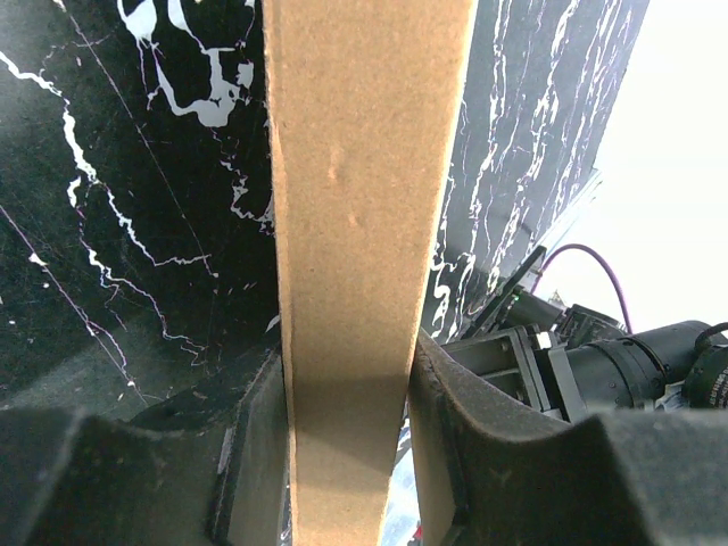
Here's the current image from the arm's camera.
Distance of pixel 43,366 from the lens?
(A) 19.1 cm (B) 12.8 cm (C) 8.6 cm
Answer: B
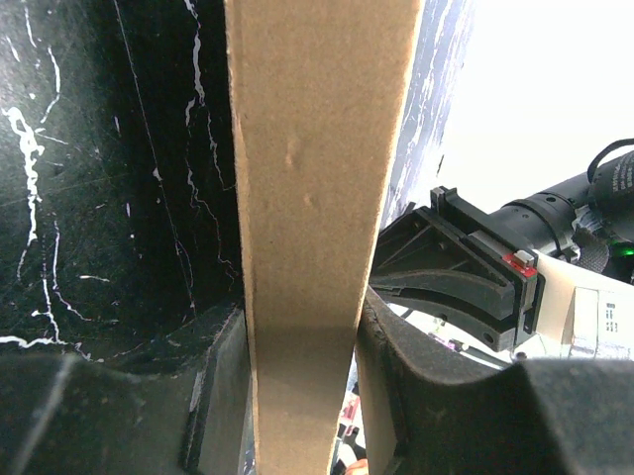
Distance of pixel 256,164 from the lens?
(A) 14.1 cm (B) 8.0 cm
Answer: B
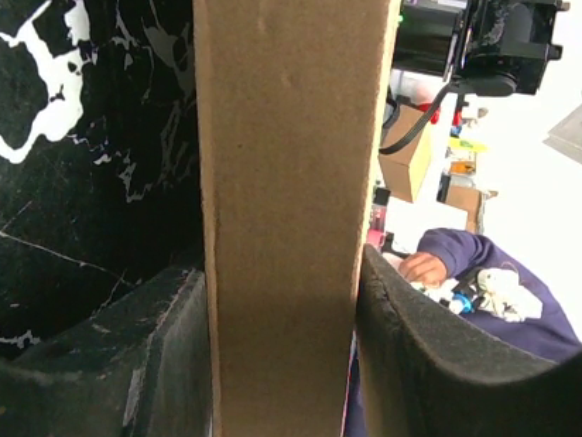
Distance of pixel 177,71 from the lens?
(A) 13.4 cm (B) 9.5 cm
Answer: A
